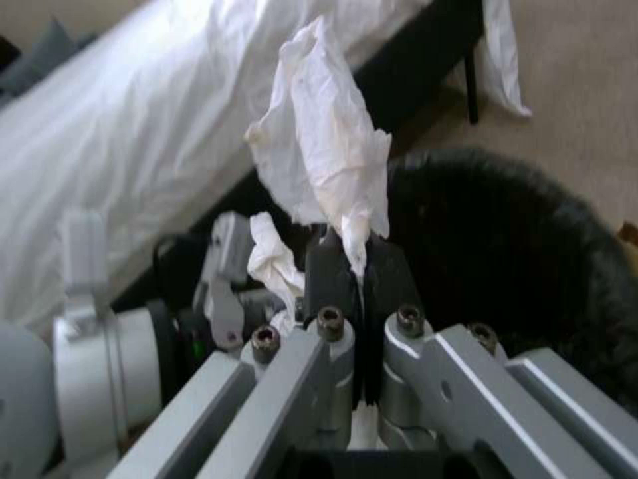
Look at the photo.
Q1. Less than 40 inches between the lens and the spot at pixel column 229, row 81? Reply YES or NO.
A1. YES

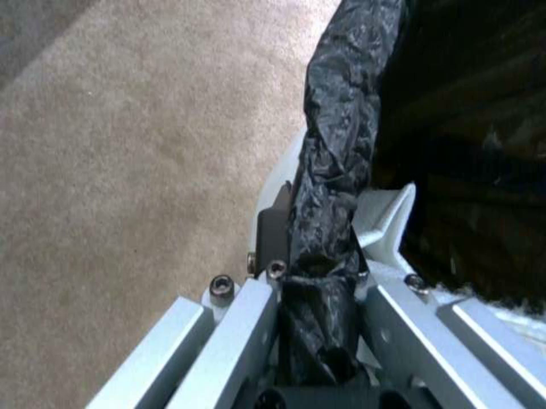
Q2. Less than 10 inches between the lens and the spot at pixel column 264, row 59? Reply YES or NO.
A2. NO

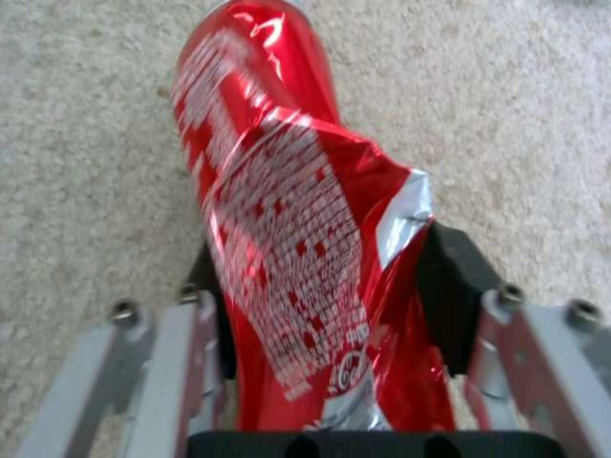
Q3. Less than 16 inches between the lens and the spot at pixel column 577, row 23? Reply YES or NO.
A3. YES

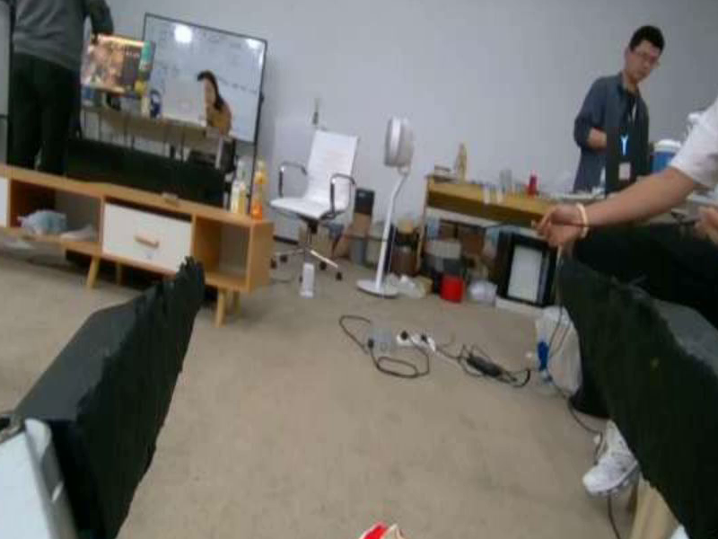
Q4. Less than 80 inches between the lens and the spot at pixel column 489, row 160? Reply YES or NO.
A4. NO

